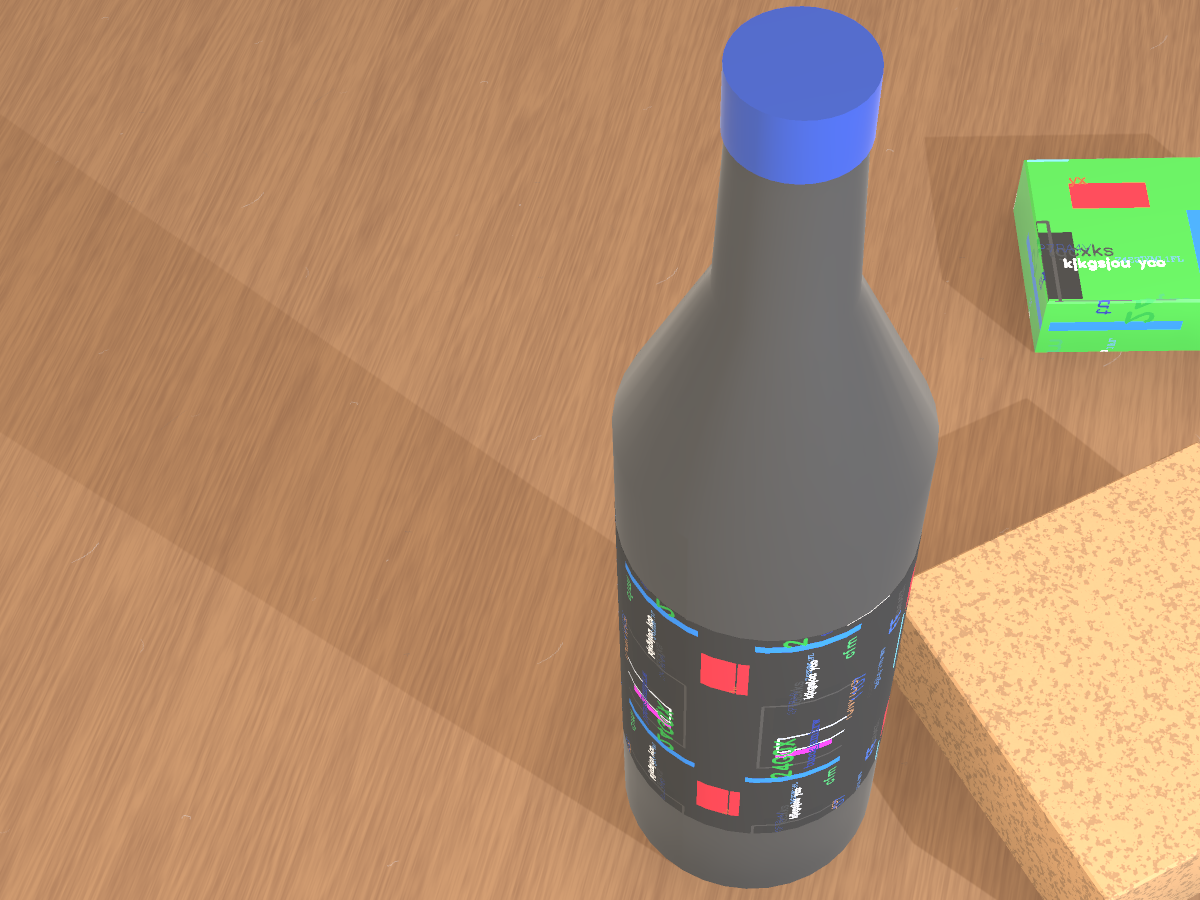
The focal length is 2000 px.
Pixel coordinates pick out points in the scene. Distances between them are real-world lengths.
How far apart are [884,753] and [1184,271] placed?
0.205 meters

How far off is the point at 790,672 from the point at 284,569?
0.769 feet

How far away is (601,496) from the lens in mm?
679

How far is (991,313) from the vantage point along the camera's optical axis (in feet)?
2.361

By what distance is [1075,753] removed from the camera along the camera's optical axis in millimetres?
574

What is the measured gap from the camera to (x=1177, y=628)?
0.596 metres

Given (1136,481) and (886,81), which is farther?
(886,81)

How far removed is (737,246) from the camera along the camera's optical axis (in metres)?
0.400

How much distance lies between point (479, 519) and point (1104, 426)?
8.55 inches

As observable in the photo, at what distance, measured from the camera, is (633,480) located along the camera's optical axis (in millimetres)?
456

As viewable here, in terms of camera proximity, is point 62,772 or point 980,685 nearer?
point 980,685

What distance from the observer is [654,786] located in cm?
57.1

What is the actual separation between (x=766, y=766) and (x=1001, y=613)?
11.0 cm

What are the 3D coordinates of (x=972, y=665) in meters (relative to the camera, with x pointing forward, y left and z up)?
(0.591, -0.110, -0.064)

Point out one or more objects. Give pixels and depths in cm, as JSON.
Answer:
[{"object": "bottle", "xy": [770, 484], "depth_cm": 43.4}]

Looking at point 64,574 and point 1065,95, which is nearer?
point 64,574

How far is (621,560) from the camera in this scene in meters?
0.496

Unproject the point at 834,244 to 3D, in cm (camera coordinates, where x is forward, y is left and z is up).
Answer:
(39.5, -4.6, 4.1)
